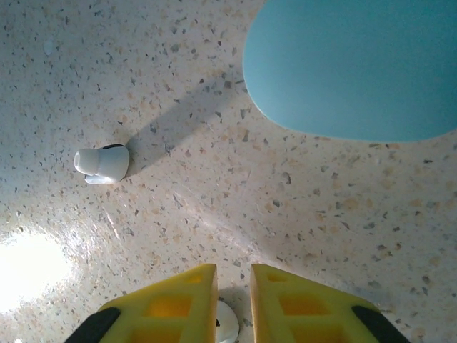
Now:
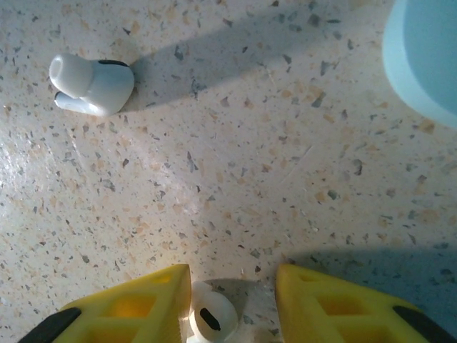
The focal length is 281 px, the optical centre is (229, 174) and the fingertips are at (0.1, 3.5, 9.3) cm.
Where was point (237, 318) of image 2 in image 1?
[237, 322]
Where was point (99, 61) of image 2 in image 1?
[104, 147]
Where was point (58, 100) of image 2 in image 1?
[86, 179]
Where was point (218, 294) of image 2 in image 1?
[220, 303]
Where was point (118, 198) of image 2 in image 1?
[137, 240]
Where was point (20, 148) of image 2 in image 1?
[72, 218]
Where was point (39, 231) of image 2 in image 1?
[92, 278]
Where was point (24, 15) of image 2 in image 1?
[62, 129]
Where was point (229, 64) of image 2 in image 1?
[184, 127]
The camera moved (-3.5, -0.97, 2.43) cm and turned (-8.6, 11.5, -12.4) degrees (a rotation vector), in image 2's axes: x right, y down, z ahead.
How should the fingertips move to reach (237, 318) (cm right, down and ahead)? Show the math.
Same point in image 1: (237, 322)
Lens distortion: small
With the camera's turn undone = (237, 322) rotated by (8.6, -11.5, 12.4) degrees = (155, 267)
Parallax in x = 155 - 237 = -82 px
Pixels from centre = 155 - 229 = -74 px
Depth = (focal length × move right - pixels from centre × move ahead) / parallax = (281 × (-3.5) - (-74) × 2.43) / (-82) = (-983.5 - (-179.82)) / (-82) = -803.68 / (-82) = 9.8 cm
Right of the camera = (x - centre x) × depth / focal length = (237 - 229) × 9.8 / 281 = 0.3 cm
Down from the camera = (y - centre y) × depth / focal length = (318 - 174) × 9.8 / 281 = 5.0 cm
Offset = (right, down, depth) - fingertips = (0.3, 5.0, 9.8) - (0.1, 3.5, 9.3) = (0.2, 1.5, 0.5) cm
Would the fingertips close on that exact spot? maybe
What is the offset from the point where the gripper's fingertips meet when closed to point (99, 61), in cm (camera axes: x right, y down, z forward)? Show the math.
Same point in image 1: (104, 147)
Lens distortion: small
With the camera's turn undone = (104, 147) rotated by (8.6, -11.5, 12.4) degrees = (38, 60)
Parallax in x = 38 - 99 = -61 px
Pixels from centre = 38 - 229 = -191 px
Depth = (focal length × move right - pixels from centre × move ahead) / parallax = (281 × (-3.5) - (-191) × 2.43) / (-61) = (-983.5 - (-464.13)) / (-61) = -519.37 / (-61) = 8.5 cm
Right of the camera = (x - centre x) × depth / focal length = (99 - 229) × 8.5 / 281 = -3.9 cm
Down from the camera = (y - centre y) × depth / focal length = (61 - 174) × 8.5 / 281 = -3.4 cm
Offset = (right, down, depth) - fingertips = (-3.9, -3.4, 8.5) - (0.1, 3.5, 9.3) = (-4.0, -6.9, -0.8) cm
Would the fingertips close on that exact spot? no
